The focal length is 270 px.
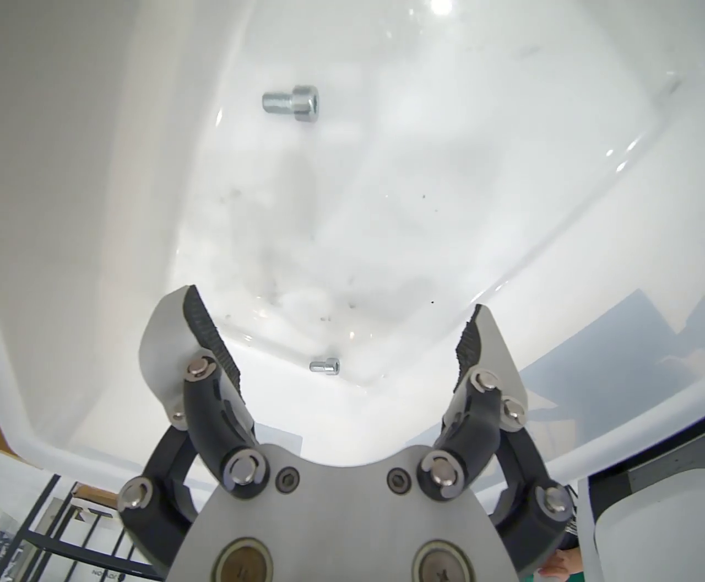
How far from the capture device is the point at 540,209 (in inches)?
5.11

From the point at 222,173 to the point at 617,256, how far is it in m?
0.221

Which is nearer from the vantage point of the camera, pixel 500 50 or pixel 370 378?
pixel 500 50

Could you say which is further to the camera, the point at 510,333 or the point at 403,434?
the point at 403,434

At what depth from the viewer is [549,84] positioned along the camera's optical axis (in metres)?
0.101

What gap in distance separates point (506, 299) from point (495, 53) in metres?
0.125

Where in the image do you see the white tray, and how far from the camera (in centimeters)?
(166, 182), 12.8 centimeters

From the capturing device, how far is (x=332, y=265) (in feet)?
0.501

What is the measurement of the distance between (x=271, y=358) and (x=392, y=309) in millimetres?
99

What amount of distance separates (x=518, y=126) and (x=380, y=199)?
67mm

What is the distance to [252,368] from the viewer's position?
0.207 metres

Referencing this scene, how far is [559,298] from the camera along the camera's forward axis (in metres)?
0.160

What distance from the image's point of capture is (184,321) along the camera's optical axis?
0.296 ft

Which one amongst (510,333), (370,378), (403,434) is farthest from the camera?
(403,434)

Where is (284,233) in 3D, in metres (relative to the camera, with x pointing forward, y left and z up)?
(0.142, 0.032, 0.035)

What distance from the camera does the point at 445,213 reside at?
0.133 metres

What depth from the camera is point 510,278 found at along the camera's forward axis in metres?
0.153

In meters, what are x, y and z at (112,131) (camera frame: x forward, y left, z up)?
(0.108, 0.102, 0.073)
